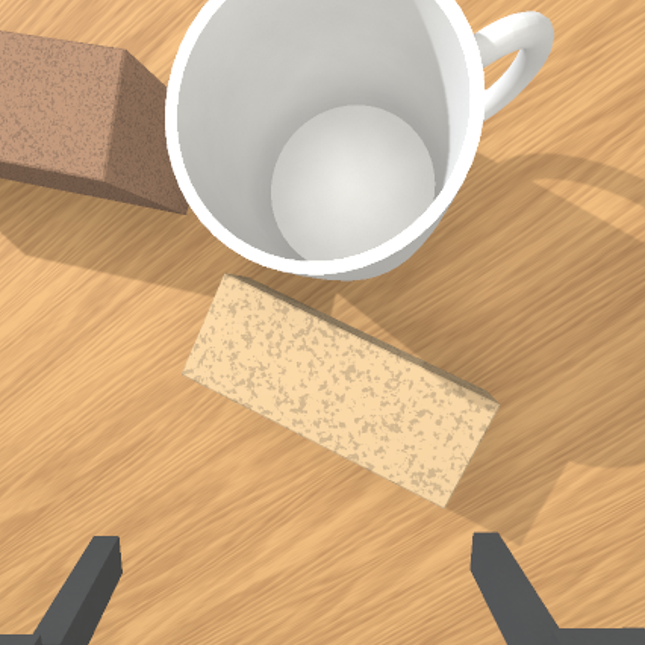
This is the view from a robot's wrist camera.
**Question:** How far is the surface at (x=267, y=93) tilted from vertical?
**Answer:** 2 deg

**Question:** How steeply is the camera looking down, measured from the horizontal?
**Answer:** 82 deg

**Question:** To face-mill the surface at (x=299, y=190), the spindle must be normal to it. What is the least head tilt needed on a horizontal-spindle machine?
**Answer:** 90 deg

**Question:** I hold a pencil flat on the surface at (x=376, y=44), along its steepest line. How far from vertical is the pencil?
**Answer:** 1 deg

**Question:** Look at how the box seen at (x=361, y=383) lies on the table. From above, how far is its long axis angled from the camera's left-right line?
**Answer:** 25 deg

